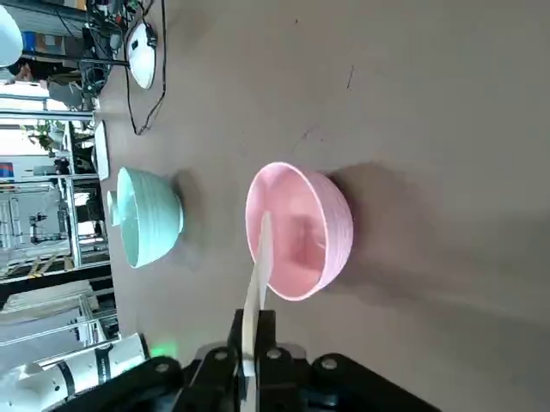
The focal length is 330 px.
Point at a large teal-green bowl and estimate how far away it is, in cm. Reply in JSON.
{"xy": [149, 208], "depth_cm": 59.2}
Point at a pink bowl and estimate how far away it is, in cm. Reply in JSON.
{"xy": [312, 221], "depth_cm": 32.5}
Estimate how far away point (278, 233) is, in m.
0.34
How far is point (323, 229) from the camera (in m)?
0.32
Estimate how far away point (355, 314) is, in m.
0.30
